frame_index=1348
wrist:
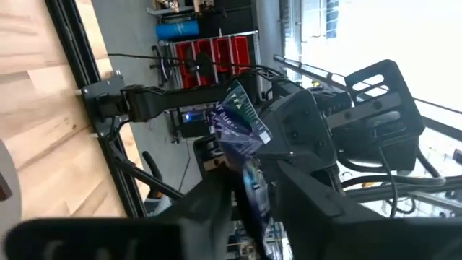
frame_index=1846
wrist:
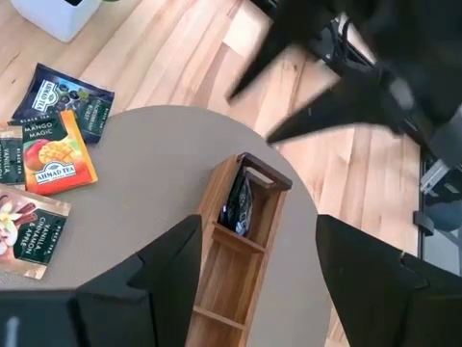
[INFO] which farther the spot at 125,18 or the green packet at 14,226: the spot at 125,18
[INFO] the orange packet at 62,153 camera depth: 29.3 cm
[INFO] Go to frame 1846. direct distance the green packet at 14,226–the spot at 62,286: 6.5 cm
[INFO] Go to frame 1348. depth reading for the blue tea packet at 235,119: 10.3 cm
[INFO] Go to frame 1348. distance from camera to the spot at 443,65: 224.0 cm
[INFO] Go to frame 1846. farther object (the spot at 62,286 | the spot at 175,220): the spot at 175,220
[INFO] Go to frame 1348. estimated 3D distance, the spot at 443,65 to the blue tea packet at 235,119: 302.2 cm
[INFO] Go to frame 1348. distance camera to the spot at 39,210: 39.3 cm
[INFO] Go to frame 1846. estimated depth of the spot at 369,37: 15.5 cm
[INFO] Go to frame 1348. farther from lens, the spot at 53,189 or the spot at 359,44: the spot at 359,44
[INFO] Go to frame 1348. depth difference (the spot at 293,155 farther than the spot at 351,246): 11.3 cm
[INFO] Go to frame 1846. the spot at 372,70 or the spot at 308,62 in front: the spot at 372,70
